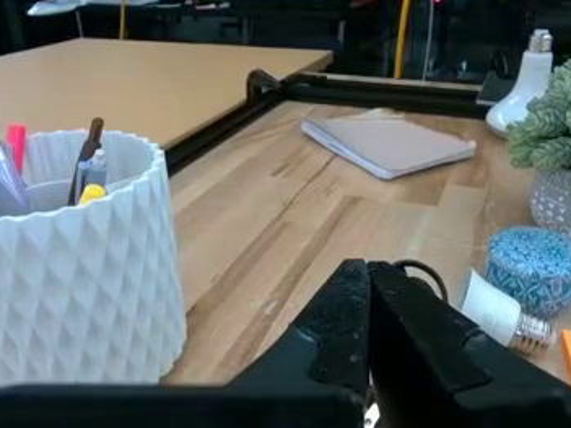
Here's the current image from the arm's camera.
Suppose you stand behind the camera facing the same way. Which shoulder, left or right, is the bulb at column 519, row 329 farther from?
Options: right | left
left
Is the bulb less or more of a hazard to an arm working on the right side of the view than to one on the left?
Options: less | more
more
